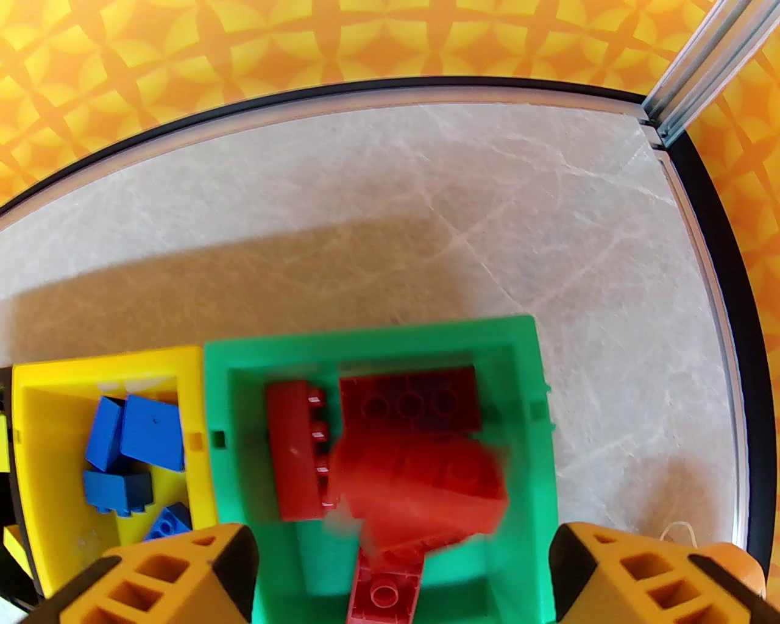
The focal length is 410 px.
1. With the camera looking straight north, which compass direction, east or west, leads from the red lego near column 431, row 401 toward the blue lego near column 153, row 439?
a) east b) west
b
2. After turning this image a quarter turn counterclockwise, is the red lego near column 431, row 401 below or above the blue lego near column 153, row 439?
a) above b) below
a
